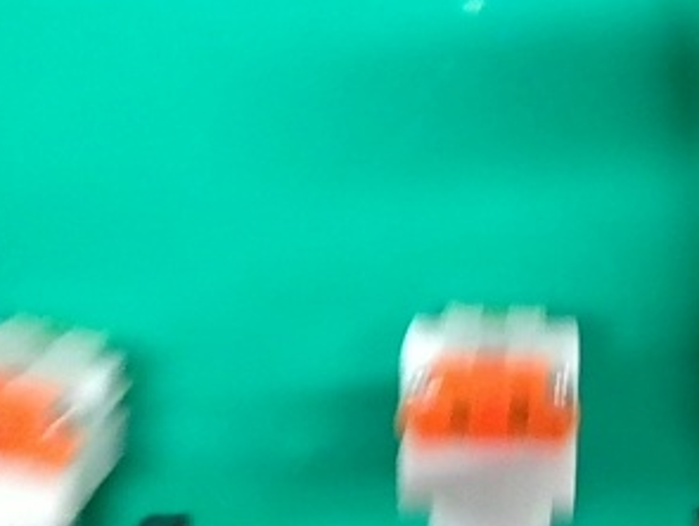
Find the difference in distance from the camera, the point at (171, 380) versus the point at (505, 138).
3.6 centimetres
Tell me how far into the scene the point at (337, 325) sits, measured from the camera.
22.1 centimetres
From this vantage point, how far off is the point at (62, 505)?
21.6 centimetres
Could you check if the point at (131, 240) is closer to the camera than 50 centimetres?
Yep
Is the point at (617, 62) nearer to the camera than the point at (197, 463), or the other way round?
The point at (617, 62)
